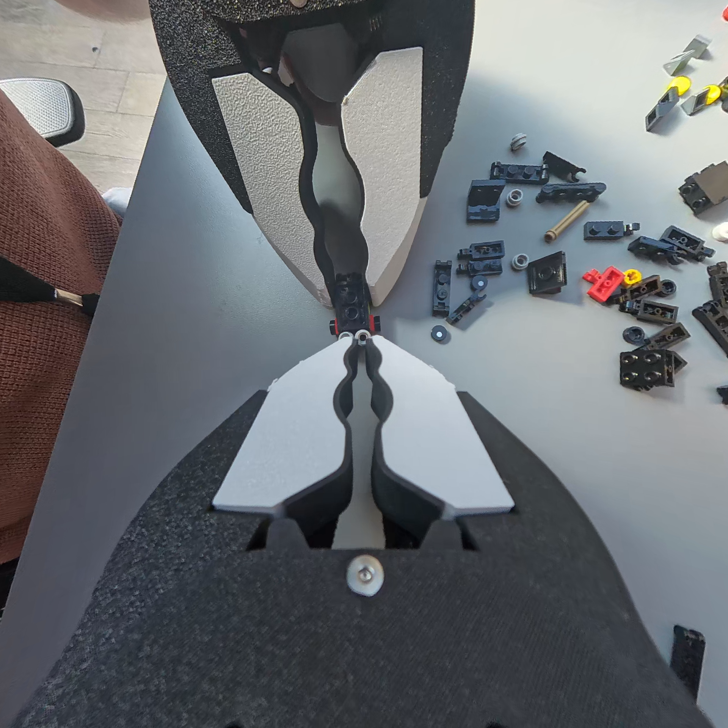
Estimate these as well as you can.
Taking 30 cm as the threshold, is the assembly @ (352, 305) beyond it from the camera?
No
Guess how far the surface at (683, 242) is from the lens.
Approximately 14.3 cm
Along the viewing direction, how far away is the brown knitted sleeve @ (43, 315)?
Approximately 19.1 cm
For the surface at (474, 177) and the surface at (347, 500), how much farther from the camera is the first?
Approximately 8.9 cm
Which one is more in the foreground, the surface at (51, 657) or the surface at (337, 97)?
The surface at (337, 97)
